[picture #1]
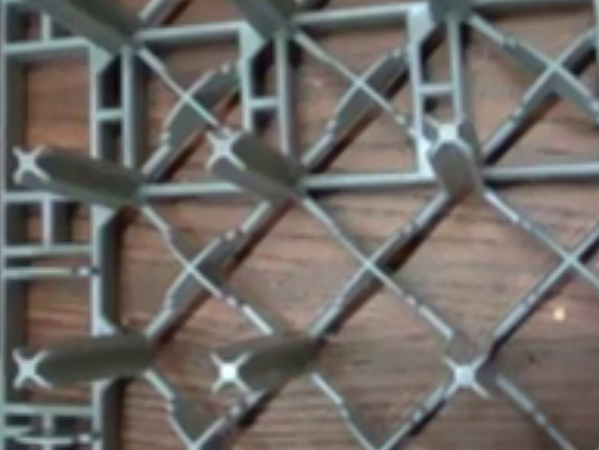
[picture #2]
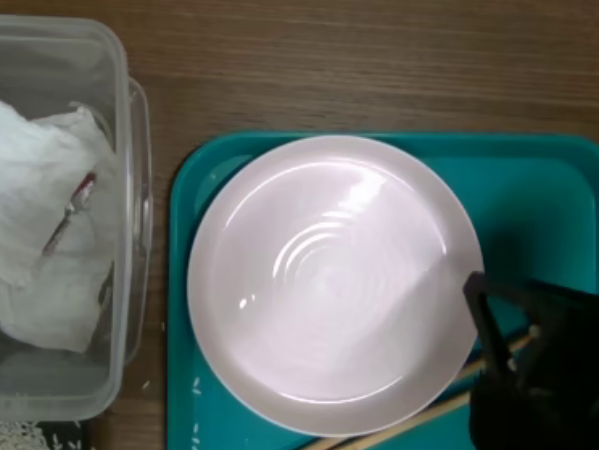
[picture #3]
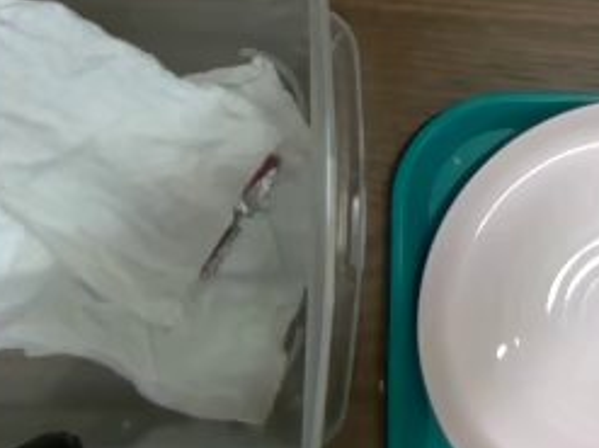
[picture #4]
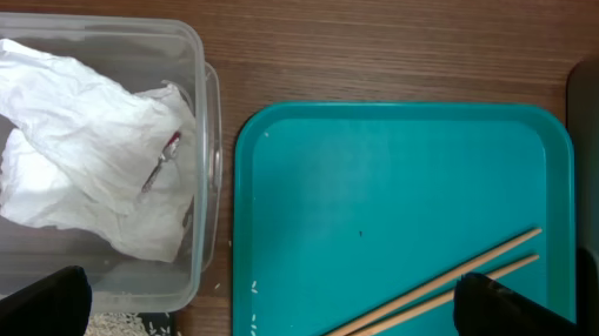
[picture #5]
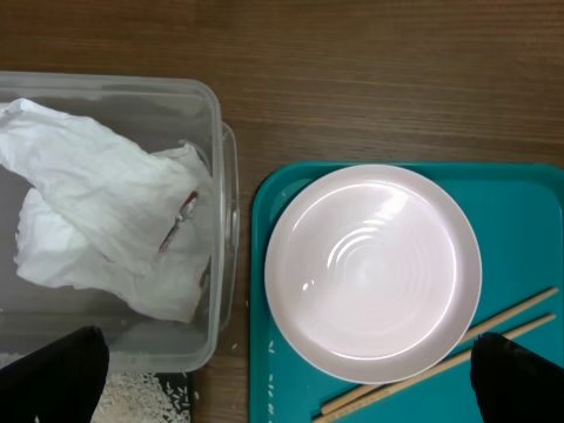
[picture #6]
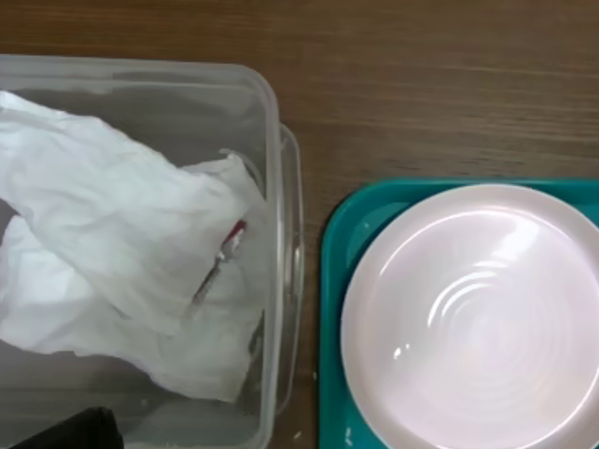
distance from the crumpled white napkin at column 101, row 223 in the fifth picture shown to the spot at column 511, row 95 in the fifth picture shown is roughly 37.8 cm
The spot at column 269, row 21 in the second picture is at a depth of 34.5 cm.
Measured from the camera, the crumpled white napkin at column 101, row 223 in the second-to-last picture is 29.4 cm away.
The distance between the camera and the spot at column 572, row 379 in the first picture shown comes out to 31.2 cm.
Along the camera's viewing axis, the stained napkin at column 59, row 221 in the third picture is 31.6 cm out.
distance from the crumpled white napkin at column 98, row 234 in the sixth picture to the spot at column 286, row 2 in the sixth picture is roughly 18.9 cm
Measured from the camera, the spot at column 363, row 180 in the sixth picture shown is 34.6 cm away.
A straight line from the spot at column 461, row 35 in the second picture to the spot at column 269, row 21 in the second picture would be 13.2 cm long.
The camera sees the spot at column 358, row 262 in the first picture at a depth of 32.4 cm.
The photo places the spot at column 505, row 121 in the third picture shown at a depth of 32.7 cm.
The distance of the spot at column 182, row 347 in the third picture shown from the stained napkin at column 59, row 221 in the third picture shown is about 7.0 cm.
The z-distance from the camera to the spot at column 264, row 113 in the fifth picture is 34.8 cm.
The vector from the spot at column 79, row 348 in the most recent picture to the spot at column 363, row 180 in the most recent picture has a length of 20.0 cm.
